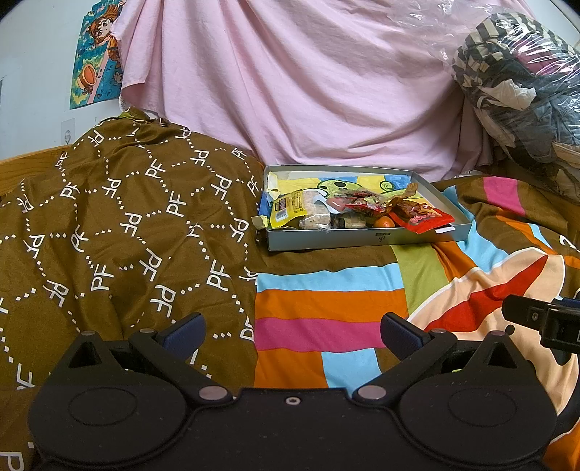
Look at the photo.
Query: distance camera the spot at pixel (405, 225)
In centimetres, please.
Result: 37.4 centimetres.
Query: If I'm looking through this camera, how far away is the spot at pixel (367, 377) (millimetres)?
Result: 240 millimetres.
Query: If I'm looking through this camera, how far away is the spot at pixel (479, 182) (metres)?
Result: 0.438 metres.
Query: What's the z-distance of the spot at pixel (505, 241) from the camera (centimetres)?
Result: 36.1 centimetres.
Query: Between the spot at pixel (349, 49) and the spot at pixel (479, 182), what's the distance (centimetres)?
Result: 41.1 centimetres.
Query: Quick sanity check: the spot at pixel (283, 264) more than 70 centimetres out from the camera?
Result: No.
